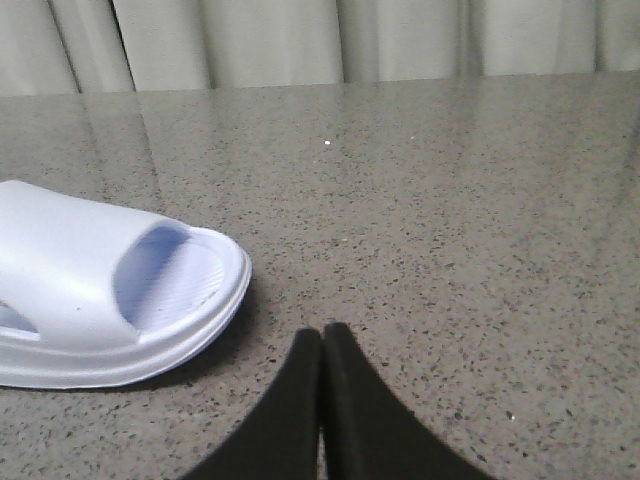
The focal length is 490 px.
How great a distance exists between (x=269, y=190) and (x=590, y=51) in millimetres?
438

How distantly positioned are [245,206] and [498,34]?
1.312 feet

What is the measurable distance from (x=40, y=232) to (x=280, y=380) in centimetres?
16.2

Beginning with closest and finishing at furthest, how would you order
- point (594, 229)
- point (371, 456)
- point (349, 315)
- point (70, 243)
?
point (371, 456)
point (70, 243)
point (349, 315)
point (594, 229)

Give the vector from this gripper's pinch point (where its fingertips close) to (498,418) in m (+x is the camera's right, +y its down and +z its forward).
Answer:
(0.060, 0.034, 0.055)

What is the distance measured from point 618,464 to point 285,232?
0.640 feet

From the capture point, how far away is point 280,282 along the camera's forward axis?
0.821ft

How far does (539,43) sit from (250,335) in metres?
0.512

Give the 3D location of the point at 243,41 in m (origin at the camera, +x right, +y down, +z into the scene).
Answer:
(-0.096, -0.224, 0.586)

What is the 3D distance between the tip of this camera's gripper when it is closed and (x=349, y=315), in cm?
10.9

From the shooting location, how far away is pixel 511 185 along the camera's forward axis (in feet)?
1.082

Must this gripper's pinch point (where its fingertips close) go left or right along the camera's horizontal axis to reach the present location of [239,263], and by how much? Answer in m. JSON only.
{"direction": "left", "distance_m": 0.038}

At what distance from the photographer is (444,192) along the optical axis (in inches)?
12.88

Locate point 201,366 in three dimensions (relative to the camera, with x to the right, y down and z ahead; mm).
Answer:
(-51, 57, 204)

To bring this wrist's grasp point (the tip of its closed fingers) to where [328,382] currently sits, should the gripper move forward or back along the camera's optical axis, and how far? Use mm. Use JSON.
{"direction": "back", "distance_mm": 26}

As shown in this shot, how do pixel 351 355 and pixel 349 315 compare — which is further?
pixel 349 315

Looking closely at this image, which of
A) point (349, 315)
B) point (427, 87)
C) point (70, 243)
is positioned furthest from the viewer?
point (427, 87)

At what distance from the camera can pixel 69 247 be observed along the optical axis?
0.201 m

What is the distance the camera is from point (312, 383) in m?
0.087

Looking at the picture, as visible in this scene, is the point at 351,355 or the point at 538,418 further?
the point at 538,418

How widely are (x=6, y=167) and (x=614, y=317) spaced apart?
44.9 centimetres

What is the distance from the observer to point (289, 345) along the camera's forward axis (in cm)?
21.0

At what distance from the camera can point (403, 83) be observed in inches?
22.67

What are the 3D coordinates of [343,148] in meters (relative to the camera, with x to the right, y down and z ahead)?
(0.016, -0.068, 0.409)

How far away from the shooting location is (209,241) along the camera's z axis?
0.804ft

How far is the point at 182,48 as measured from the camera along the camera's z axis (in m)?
0.590
